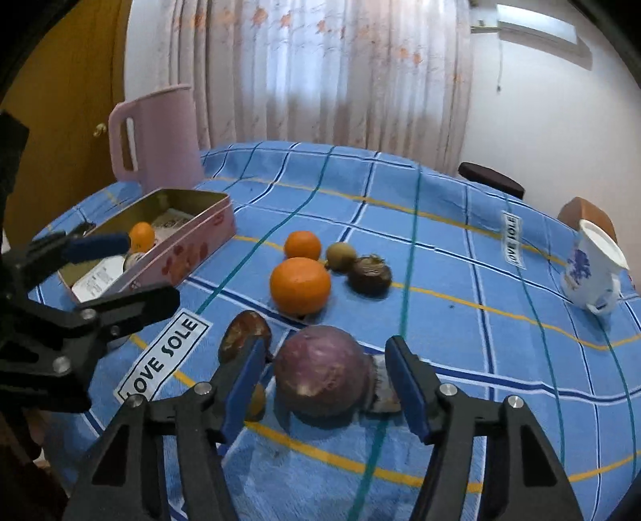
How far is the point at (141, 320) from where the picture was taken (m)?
Roughly 0.08 metres.
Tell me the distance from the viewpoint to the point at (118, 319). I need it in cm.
Depth: 7 centimetres.
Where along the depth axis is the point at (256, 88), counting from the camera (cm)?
It's roughly 82 centimetres from the lens.
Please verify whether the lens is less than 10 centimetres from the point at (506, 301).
Nope.
